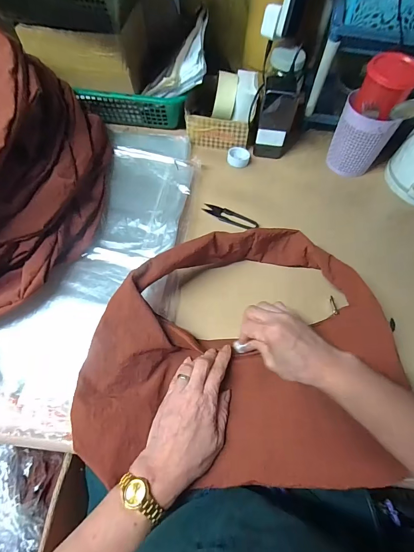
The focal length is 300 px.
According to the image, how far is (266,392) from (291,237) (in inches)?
8.87

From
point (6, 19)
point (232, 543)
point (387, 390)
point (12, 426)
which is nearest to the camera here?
point (232, 543)

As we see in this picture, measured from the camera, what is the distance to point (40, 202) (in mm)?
399

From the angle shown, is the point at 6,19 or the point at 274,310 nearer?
the point at 274,310

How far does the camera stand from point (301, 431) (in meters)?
0.33

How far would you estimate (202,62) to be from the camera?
50.9 cm

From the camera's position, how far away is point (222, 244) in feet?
1.40

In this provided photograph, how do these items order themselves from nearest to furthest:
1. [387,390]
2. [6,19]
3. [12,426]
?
[387,390] < [12,426] < [6,19]

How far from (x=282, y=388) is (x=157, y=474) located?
0.16 m

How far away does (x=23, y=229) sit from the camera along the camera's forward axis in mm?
390

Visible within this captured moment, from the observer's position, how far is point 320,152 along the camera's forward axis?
2.016ft

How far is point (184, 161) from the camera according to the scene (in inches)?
22.09

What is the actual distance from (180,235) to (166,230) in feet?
0.08

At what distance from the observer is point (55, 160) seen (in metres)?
0.44

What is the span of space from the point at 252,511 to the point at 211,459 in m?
0.06

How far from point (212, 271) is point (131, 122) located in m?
0.37

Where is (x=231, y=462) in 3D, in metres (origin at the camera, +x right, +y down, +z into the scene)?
(0.027, 0.211, 0.340)

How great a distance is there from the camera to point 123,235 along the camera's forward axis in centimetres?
48.4

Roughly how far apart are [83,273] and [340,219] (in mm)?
443

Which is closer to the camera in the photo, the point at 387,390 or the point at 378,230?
the point at 387,390

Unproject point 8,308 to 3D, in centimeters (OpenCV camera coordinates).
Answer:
(-25.2, 4.2, 38.3)

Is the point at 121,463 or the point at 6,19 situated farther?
the point at 6,19

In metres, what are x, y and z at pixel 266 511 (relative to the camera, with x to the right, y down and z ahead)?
(0.058, 0.230, 0.294)
